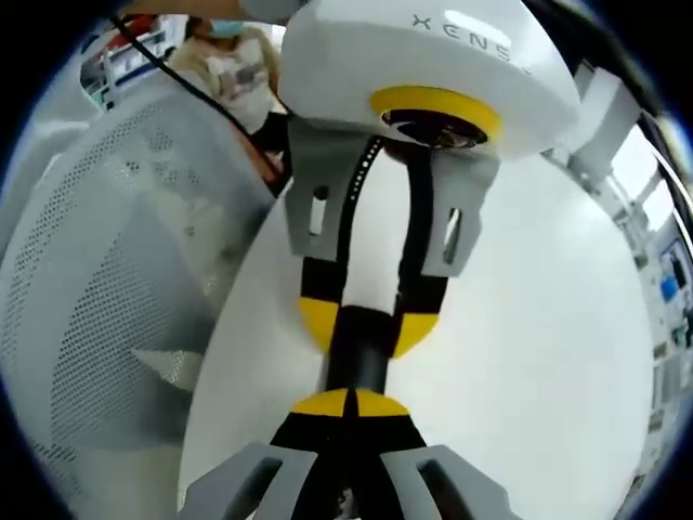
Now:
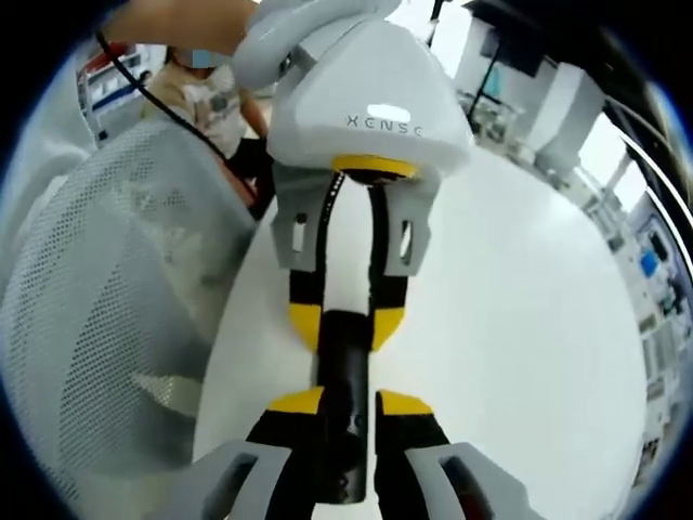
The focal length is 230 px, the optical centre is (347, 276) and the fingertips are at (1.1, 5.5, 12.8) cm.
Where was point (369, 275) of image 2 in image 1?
[400, 271]
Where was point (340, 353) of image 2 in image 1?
[355, 355]
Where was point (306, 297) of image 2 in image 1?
[322, 292]
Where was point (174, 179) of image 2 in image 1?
[182, 147]
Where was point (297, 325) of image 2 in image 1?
[306, 326]
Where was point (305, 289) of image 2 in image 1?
[321, 283]
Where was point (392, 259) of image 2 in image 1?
[432, 255]
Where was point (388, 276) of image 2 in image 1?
[424, 276]
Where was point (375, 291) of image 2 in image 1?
[405, 291]
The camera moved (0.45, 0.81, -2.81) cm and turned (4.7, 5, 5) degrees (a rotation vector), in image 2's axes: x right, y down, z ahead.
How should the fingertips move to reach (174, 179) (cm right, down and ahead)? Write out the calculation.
Match in image 1: (182, 147)
Lens distortion: too large to triangulate
Depth by eye ≈ 13.9 cm
Right of the camera ≈ -14.5 cm
Down from the camera ≈ -8.2 cm
From the fingertips = (right, down, depth) - fingertips = (-14.5, -8.2, 13.9) - (1.1, 5.5, 12.8) = (-15.6, -13.7, 1.1) cm
Would closing now pinch that exact spot? no
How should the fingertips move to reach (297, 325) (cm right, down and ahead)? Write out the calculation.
Match in image 1: (306, 326)
Lens distortion: small
With the camera's turn undone = (306, 326) rotated by (-4.7, -5, -5) degrees = (289, 352)
Shift in y = 352 - 325 = 27 px
Pixels from centre = 352 - 276 = 76 px
Depth = (focal length · move down - pixels from centre · move ahead) / shift = (230 · 0.81 - 76 · (-2.81)) / 27 = (186.3 - (-213.56)) / 27 = 399.86 / 27 = 14.8 cm
Right of the camera ≈ -3.3 cm
Down from the camera ≈ 3.3 cm
From the fingertips = (right, down, depth) - fingertips = (-3.3, 3.3, 14.8) - (1.1, 5.5, 12.8) = (-4.4, -2.2, 2.0) cm
Would closing now pinch that exact spot? no
